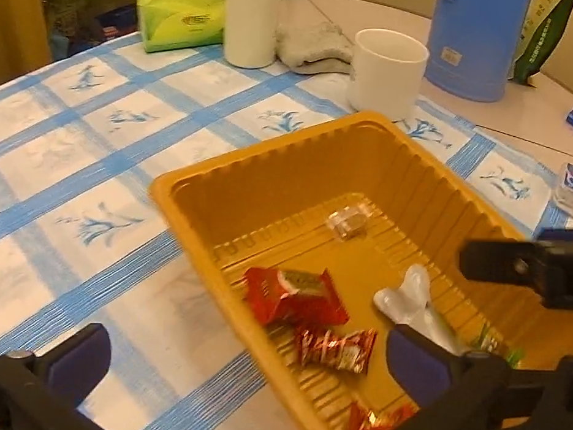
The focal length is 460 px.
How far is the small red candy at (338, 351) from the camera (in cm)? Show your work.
Physical size ≈ 4.8 cm
Edge pixels: (298, 351), (371, 352)
Size in pixels = √((371 - 298)² + (352 - 351)²) = 73 px
Depth = focal length × physical size / size in pixels = 460 × 4.8 / 73 = 30.2 cm
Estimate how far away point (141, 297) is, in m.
0.325
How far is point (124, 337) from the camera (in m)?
0.300
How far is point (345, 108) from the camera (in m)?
0.506
